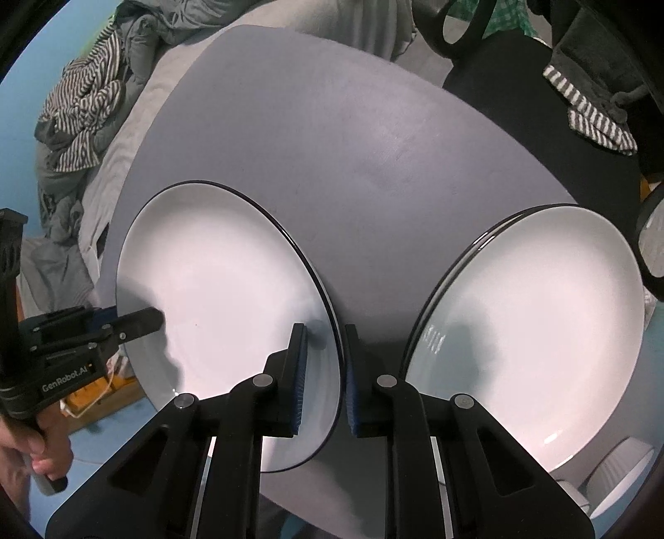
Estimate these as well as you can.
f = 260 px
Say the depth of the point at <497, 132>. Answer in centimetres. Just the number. 11.4
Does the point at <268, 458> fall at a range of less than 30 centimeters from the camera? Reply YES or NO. YES
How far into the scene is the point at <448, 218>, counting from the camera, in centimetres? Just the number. 13.1
